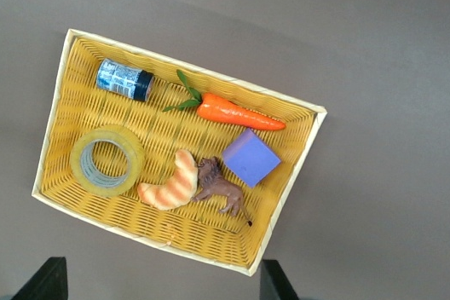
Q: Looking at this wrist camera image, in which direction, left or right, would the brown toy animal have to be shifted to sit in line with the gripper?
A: left
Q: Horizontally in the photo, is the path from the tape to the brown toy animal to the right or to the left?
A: right
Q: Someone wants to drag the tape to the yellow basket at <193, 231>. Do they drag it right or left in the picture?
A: right
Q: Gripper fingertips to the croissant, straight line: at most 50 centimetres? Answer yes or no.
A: yes
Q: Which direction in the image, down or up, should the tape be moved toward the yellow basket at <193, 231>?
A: down
